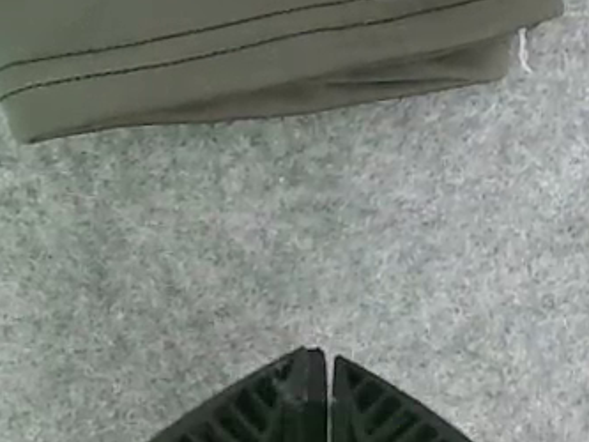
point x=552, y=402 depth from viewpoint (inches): 10.7
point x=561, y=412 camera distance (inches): 10.7
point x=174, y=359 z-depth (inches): 10.4
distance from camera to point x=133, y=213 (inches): 10.0
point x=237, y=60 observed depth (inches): 8.6
